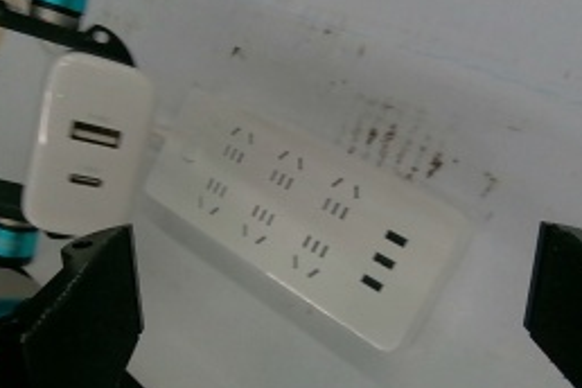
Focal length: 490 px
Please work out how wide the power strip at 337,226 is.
0.085 meters

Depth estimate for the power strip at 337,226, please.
0.282 meters

